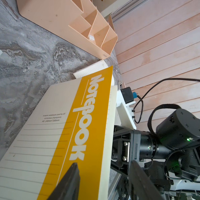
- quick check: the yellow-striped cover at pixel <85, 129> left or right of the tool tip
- Left.
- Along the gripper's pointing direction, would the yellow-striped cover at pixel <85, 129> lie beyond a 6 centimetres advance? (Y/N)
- N.
